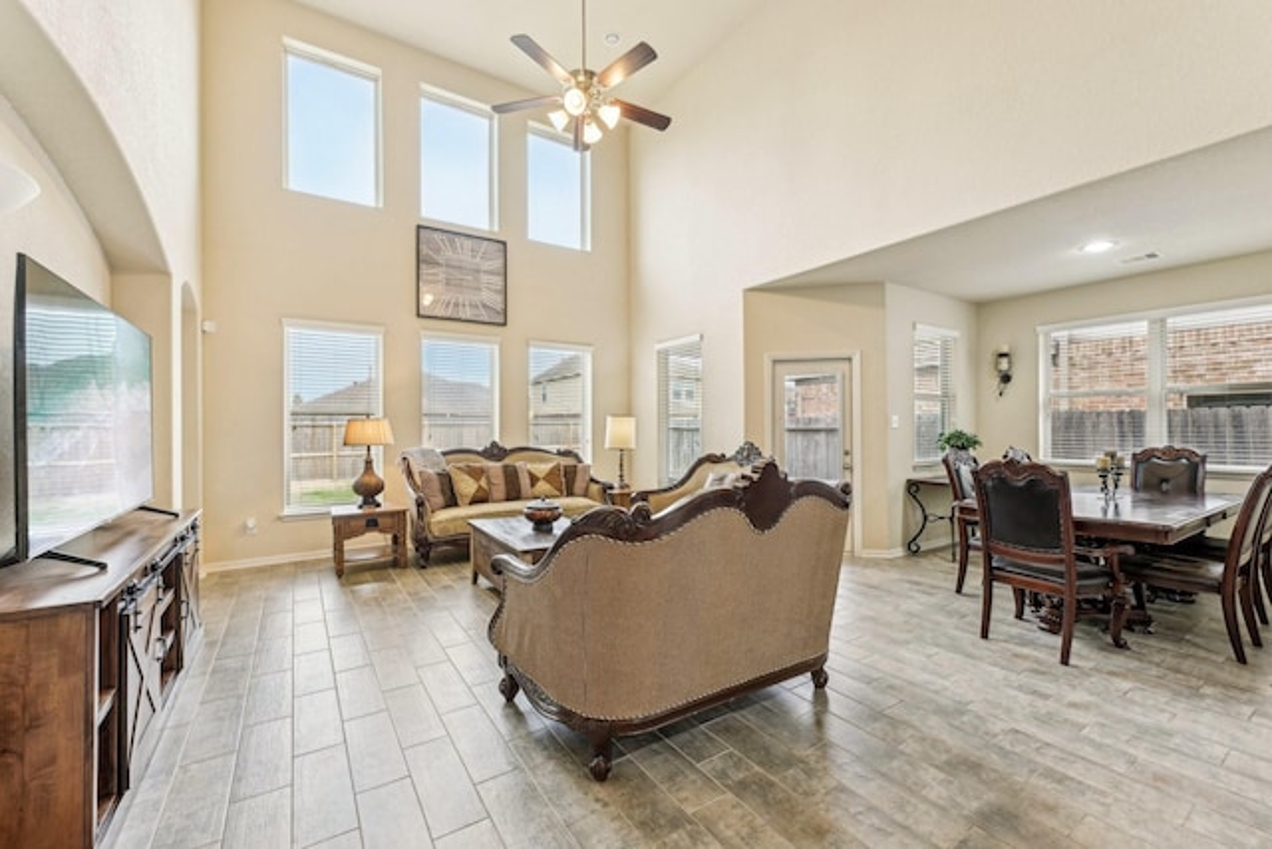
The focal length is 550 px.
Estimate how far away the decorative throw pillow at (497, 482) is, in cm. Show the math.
Endpoints: (494, 463), (498, 502)
Real size ≈ 39.0 cm
Size in the image = √((498 - 494)² + (502 - 463)²) = 39 px
Distance from the camera = focal length × real size / size in the image = 550 × 39.0 / 39 = 550.0 cm
